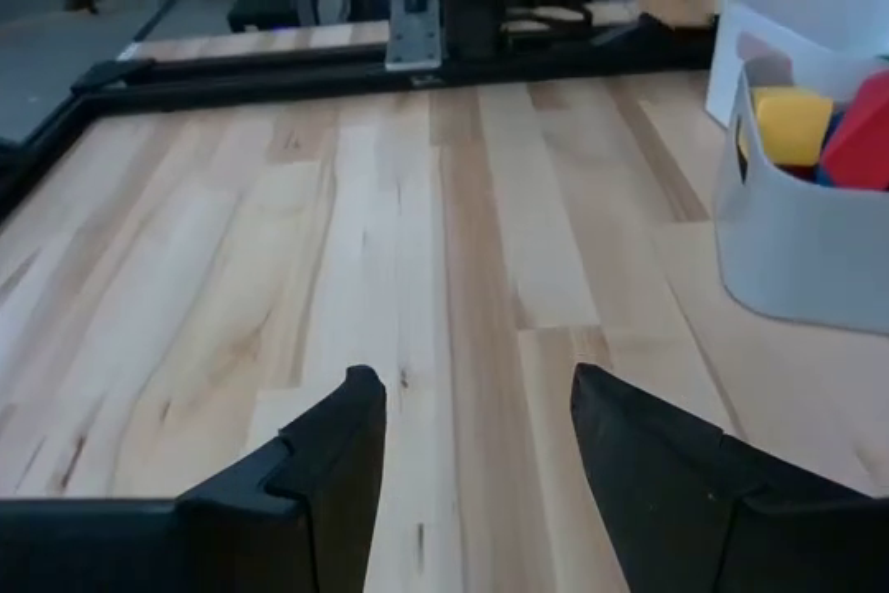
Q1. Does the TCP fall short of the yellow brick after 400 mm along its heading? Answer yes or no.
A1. No.

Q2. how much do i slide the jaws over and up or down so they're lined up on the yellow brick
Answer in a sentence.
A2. To center the yellow brick on the tool axis, the gripper moves 171 mm right and 56 mm up.

